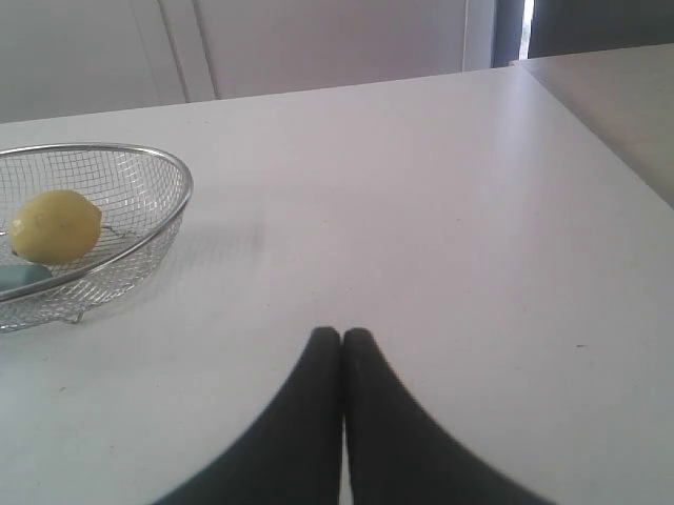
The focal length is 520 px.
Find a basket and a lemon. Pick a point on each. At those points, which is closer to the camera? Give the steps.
Basket: at (139, 186), depth ≈ 47.0 cm
Lemon: at (55, 228), depth ≈ 40.5 cm
Compare the depths: 40.5 < 47.0
Closer: lemon
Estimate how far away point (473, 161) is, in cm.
50.7
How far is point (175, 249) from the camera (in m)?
0.428
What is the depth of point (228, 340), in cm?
34.1
